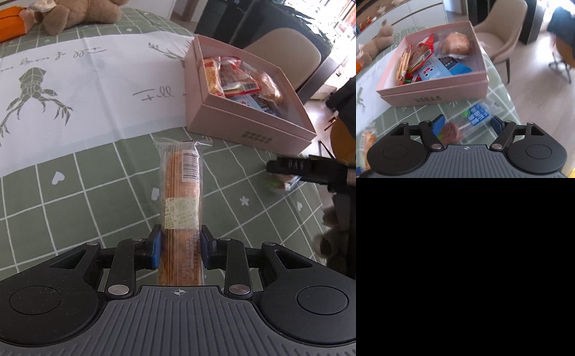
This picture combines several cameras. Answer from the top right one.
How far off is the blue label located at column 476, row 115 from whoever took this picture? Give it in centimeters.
16.6cm.
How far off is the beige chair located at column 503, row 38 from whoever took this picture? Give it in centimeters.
78.2cm.
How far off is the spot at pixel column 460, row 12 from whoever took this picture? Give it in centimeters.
239.0cm.
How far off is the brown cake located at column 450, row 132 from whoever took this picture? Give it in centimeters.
14.1cm.
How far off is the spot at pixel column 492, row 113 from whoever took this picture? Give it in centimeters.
16.5cm.
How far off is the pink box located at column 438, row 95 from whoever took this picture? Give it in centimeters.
15.7cm.
